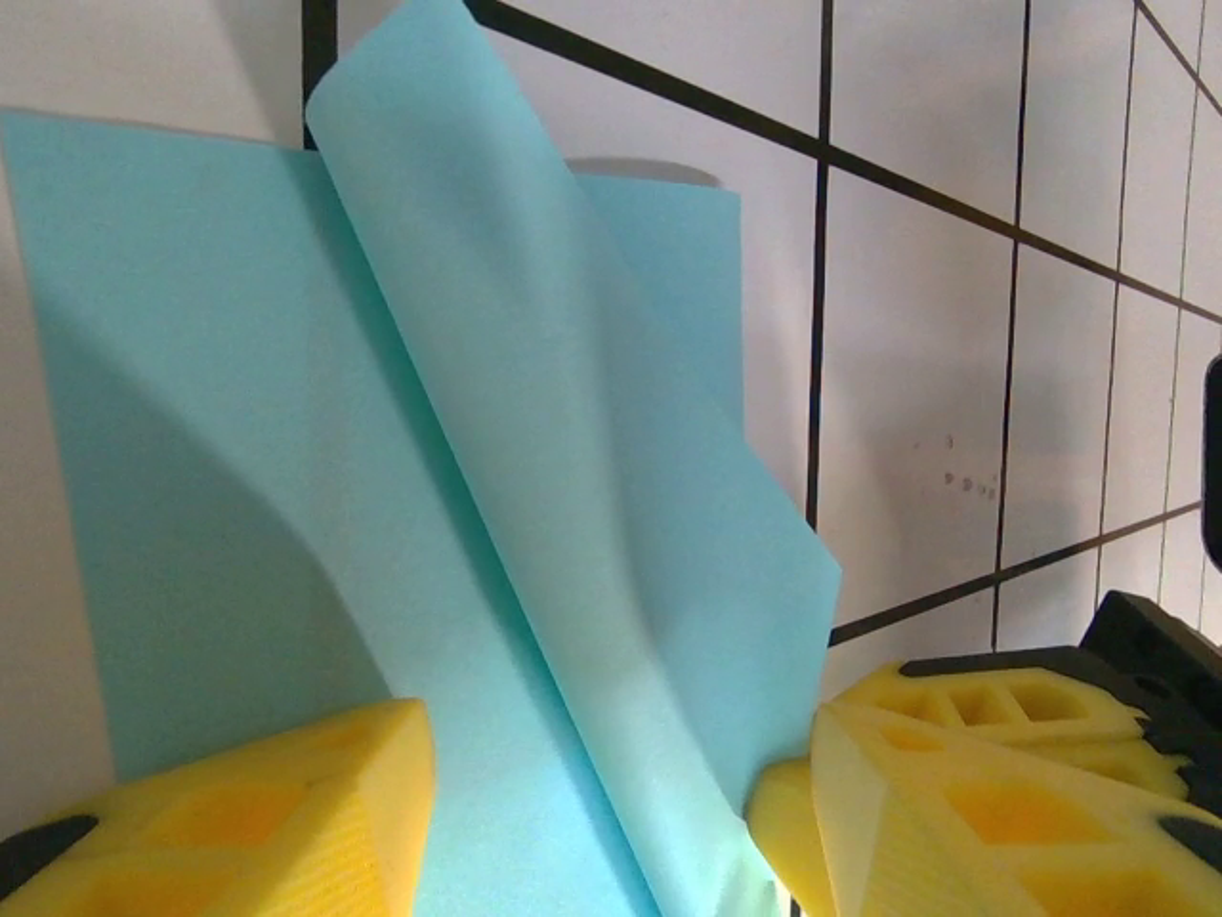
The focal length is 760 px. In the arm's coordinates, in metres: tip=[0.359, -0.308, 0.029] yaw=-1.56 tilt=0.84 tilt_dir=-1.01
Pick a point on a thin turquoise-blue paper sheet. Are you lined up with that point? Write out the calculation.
Thin turquoise-blue paper sheet: pixel (291, 558)
Where the gripper would land if lowered straight down: (522, 695)
Gap right in the picture ≈ -0.033 m
Gap up in the picture ≈ 0.024 m
Picture right, in the arm's axes = (cos(yaw), sin(yaw)) = (cos(-1.56), sin(-1.56)) = (0.011, -1.000)
Picture up, in the arm's axes = (-sin(yaw), cos(yaw)) = (1.000, 0.011)
Move = gap right * picture right + gap up * picture up = -0.033 * (0.011, -1.000) + 0.024 * (1.000, 0.011) = (0.024, 0.033) m
New position = tip + move = (0.359, -0.308) + (0.024, 0.033) = (0.383, -0.275) m
Length of the move = sqrt(0.024^2 + 0.033^2) = 0.041 m
Lined up (within 0.02 m)? 0.041 >= 0.02, so no
